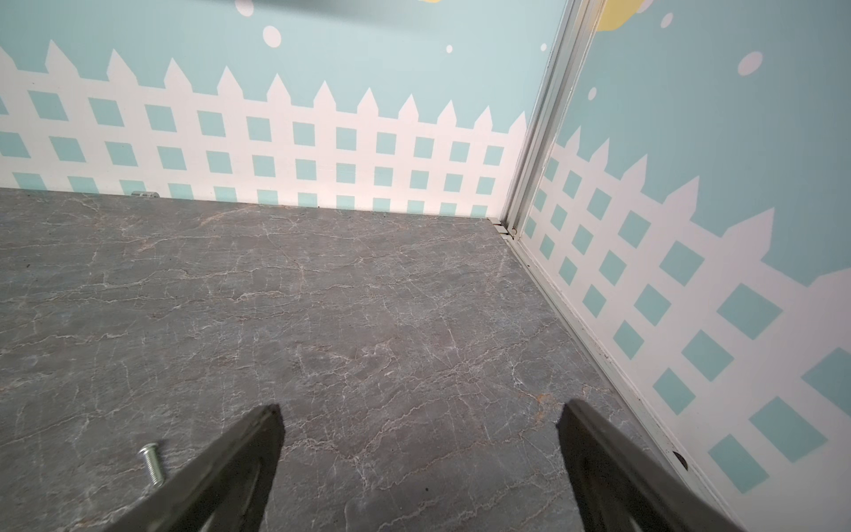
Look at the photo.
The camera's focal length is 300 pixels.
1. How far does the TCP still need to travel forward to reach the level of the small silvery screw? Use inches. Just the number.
1.9
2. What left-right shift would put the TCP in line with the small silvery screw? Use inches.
6.4 to the left
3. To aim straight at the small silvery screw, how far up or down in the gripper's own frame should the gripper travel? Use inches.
3.5 down
